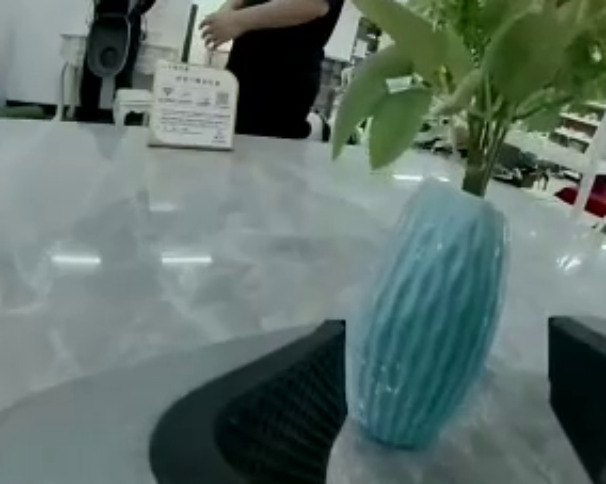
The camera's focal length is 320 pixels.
Say whether pixel [286, 291] is located less than 0.1m from the camera that shot this.
a. Yes
b. No
-> b
ok so pixel [195, 278] and the vase near [425, 312], which one is further away from the camera in this shot
a. pixel [195, 278]
b. the vase near [425, 312]
-> a
What's the distance from my viewpoint to pixel [370, 246]?
a. 0.074m
b. 0.307m
c. 0.191m
d. 0.119m
-> b
Give me the range from the camera to pixel [502, 79].
a. 0.086m
b. 0.121m
-> a
